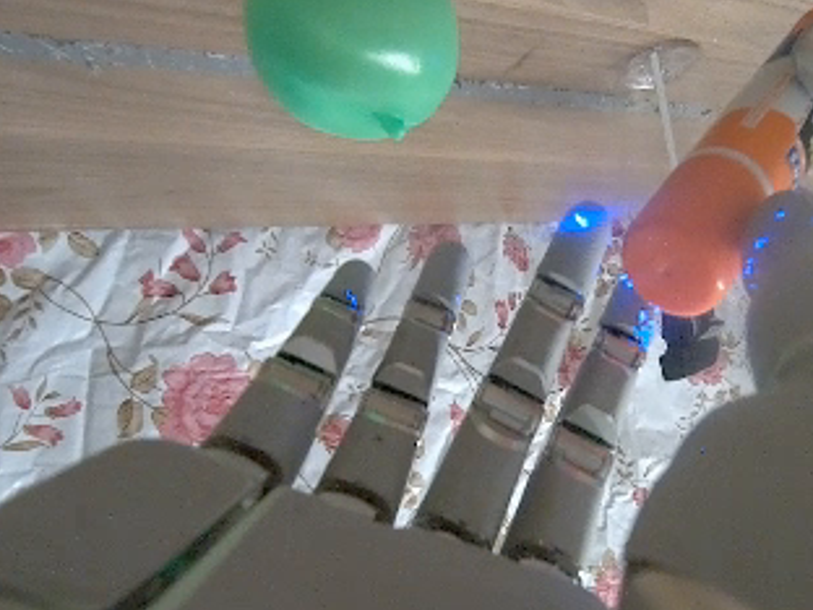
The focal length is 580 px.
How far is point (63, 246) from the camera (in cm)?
46.4
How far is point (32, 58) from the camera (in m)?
0.255
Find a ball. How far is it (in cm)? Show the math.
Position in the image: (347, 16)
Edge pixels: (243, 22), (457, 22)
Size in the image = 457 − 243 = 214 px
Physical size ≈ 6.7 cm
Distance from the camera = focal length × physical size / size in the image = 580 × 6.7 / 214 = 18.2 cm
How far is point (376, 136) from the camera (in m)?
0.215
